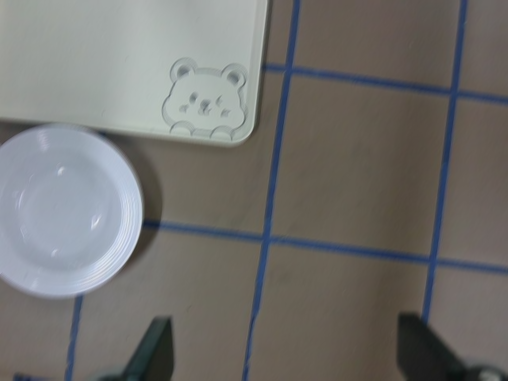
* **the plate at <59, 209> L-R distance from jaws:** 28cm left
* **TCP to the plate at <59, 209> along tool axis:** 35cm
